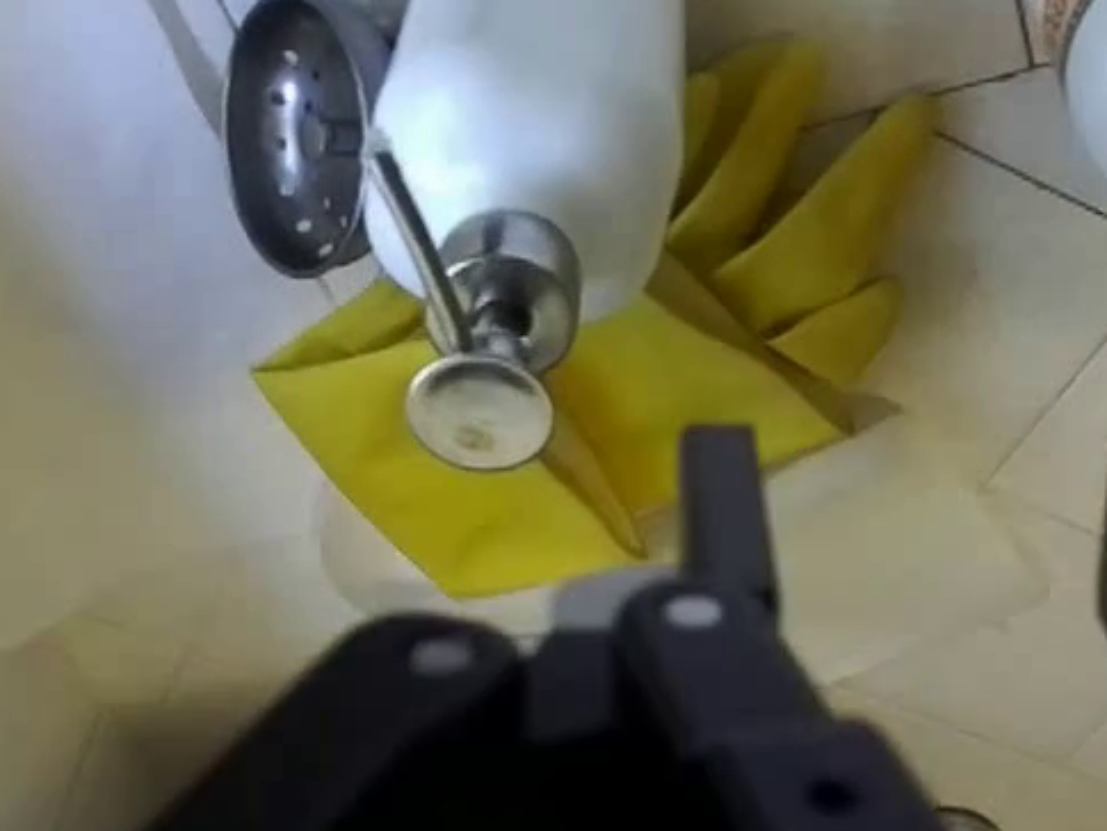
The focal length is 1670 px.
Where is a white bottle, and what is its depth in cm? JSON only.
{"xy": [526, 113], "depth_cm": 35.4}
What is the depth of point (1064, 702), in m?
0.648
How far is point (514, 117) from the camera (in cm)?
35.3
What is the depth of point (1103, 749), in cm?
66.3
